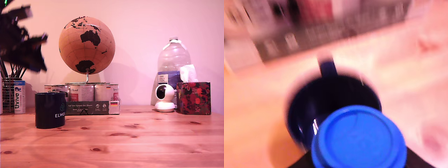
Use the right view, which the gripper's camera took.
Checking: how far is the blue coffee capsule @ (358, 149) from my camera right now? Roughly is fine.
about 3 inches
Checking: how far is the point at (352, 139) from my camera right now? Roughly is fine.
about 3 inches
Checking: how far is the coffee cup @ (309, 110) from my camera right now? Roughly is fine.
about 10 inches
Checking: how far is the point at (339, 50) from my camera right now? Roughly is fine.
about 14 inches
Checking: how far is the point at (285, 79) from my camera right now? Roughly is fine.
about 13 inches
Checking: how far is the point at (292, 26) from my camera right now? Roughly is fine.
about 12 inches
